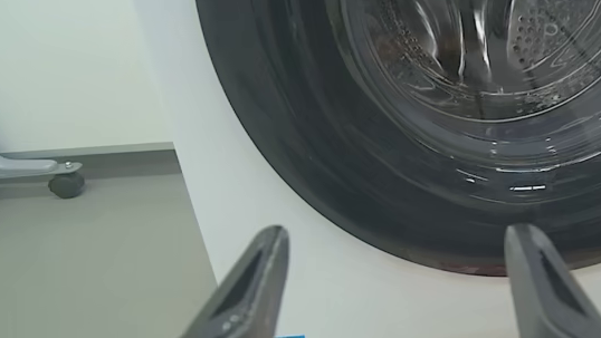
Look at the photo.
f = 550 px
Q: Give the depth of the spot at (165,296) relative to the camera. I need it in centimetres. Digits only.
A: 89.8
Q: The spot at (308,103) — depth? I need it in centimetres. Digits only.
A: 44.0
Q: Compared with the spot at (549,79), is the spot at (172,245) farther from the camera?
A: yes
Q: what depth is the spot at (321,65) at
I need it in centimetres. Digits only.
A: 43.4
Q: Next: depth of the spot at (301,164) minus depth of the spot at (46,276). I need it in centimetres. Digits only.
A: -53.3
